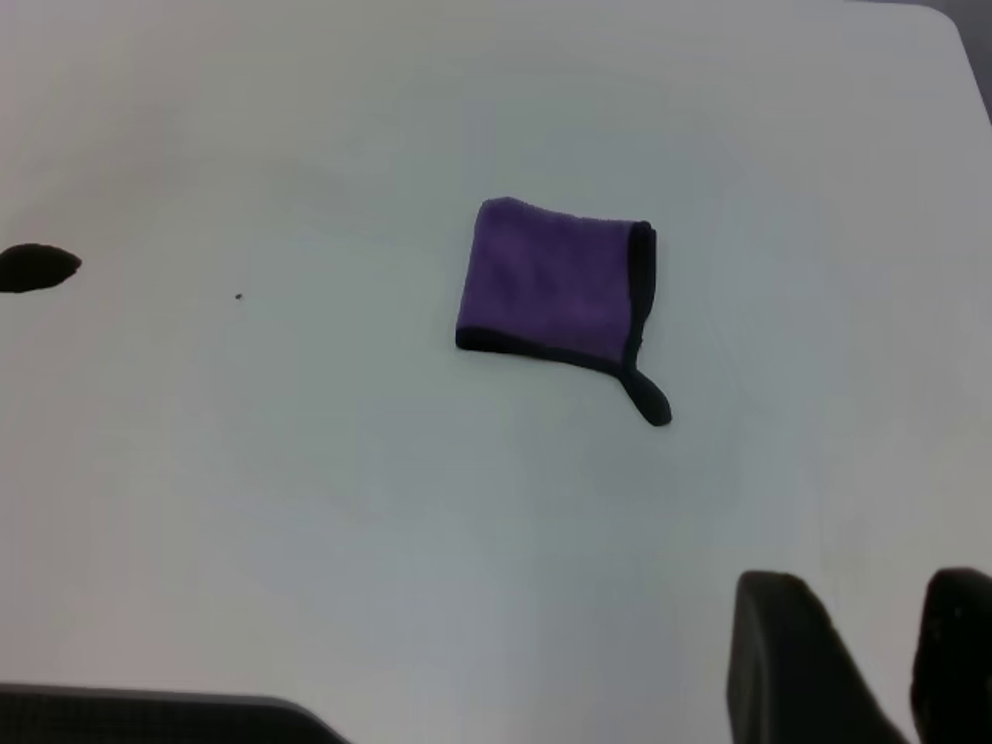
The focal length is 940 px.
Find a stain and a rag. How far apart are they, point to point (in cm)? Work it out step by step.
Stain: pixel (34, 267), depth ≈ 60.1 cm
Rag: pixel (558, 287), depth ≈ 58.3 cm
Difference in the image plane ≈ 33.0 cm
Depth difference = 60.1 − 58.3 = 1.8 cm
Distance = √(difference in the image plane² + depth difference²) = √(33.0² + 1.8²) = 33.0 cm
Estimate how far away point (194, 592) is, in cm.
48.3
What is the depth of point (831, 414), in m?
0.55
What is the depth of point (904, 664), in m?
0.47
